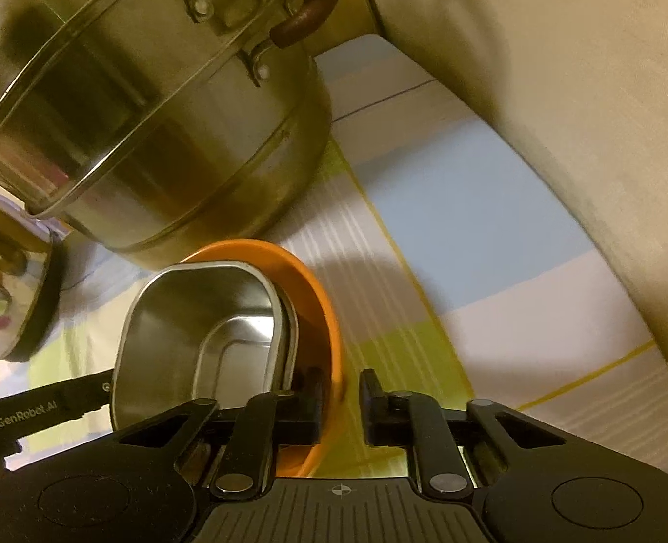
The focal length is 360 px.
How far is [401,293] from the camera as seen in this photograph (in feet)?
0.760

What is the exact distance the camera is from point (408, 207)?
260 millimetres

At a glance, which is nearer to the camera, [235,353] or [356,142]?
[235,353]

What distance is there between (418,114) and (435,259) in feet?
0.492

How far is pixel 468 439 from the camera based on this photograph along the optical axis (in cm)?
8.0

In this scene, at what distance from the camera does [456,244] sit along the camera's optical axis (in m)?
0.233

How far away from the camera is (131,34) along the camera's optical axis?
0.133 metres

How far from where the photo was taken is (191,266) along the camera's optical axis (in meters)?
0.158

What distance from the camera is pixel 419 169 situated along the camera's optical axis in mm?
273

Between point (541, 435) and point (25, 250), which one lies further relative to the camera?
point (25, 250)

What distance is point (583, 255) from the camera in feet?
0.635

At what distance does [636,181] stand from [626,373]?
10.7cm

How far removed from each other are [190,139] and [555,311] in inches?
9.34

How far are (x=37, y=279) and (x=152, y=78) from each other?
0.401 metres

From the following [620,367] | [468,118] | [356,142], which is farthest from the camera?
[356,142]

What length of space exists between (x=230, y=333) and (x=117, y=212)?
11.9 centimetres

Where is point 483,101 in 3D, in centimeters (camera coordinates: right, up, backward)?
(12.8, 14.9, -27.3)

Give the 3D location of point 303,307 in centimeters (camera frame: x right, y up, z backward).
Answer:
(-1.2, -1.5, -14.9)

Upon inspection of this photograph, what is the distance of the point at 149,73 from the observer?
0.152 meters

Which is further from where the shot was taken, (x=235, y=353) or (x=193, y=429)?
(x=235, y=353)

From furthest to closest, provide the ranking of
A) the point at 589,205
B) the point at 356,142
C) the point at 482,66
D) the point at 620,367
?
the point at 356,142 > the point at 482,66 > the point at 589,205 > the point at 620,367

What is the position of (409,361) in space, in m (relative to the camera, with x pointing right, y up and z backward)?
(0.045, -0.053, -0.209)

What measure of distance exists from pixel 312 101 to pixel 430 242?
0.140m
